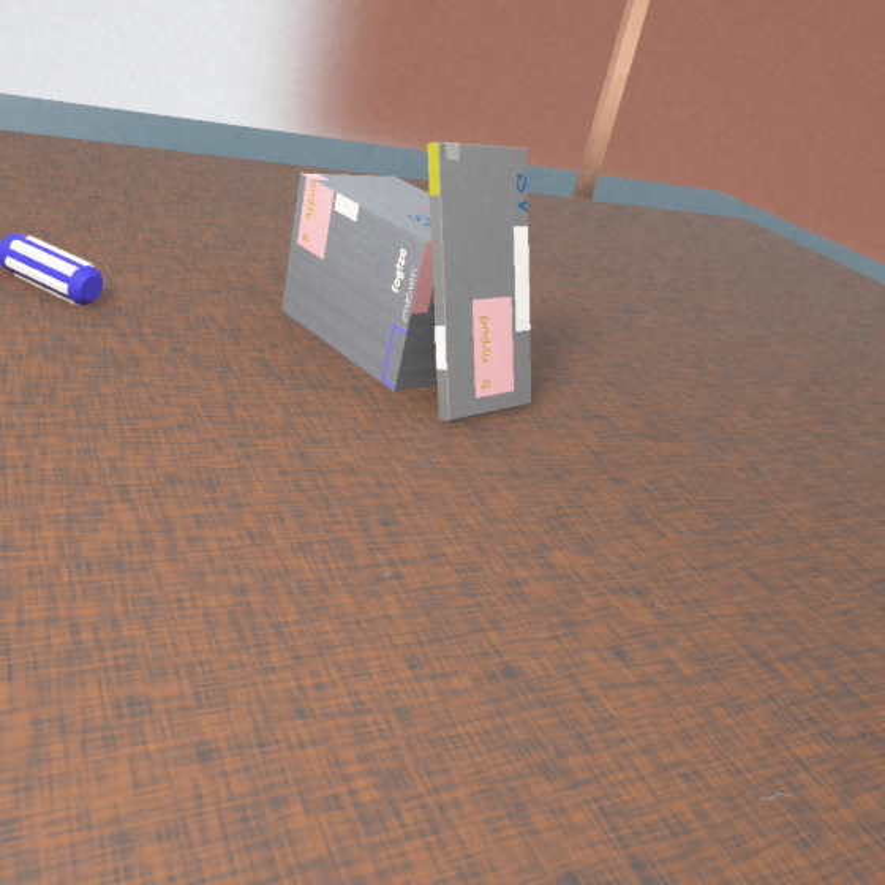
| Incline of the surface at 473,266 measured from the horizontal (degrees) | 68 |
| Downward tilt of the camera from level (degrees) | 27 |
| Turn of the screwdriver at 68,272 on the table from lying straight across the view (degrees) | 30 |
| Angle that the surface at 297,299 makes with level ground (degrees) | 90 |
